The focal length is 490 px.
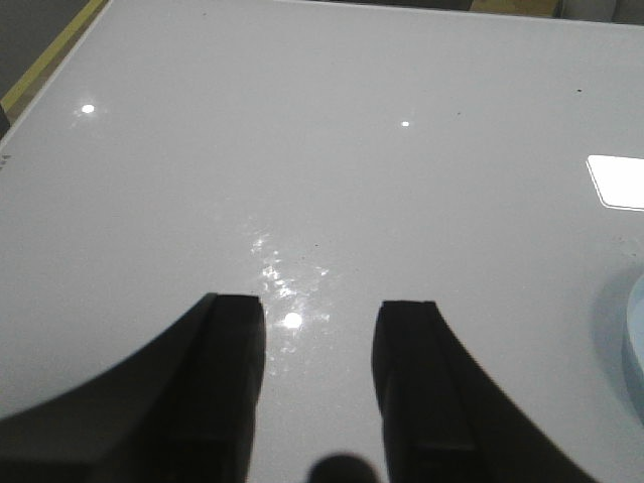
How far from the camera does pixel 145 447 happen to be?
6.9 centimetres

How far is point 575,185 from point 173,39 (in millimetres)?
515

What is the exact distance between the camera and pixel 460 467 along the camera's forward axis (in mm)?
74

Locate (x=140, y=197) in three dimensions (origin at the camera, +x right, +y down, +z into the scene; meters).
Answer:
(-0.168, -0.041, 0.459)

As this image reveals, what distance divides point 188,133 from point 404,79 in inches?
10.62

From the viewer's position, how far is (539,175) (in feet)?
1.631

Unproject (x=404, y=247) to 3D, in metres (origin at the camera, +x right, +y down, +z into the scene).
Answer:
(0.072, 0.005, 0.431)

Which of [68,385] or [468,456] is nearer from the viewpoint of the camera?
[468,456]

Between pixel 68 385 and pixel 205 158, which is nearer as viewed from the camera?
pixel 68 385

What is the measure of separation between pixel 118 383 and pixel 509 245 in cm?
41.0

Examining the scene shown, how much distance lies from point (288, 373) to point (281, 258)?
10.2 centimetres

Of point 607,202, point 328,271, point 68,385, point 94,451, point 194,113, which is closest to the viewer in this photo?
point 94,451

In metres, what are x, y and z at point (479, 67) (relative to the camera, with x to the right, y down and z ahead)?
(0.200, -0.222, 0.624)

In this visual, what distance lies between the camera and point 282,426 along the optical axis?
333 mm

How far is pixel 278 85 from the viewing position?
584 mm

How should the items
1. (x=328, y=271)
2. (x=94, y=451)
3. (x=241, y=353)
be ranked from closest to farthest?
(x=94, y=451) < (x=241, y=353) < (x=328, y=271)

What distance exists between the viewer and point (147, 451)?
0.229ft

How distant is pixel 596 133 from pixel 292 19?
419 millimetres

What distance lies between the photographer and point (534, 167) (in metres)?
0.505

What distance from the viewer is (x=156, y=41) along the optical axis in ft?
2.089

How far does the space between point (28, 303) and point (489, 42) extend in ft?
2.029

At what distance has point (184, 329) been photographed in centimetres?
9.8

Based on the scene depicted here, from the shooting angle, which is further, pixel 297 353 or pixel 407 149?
pixel 407 149
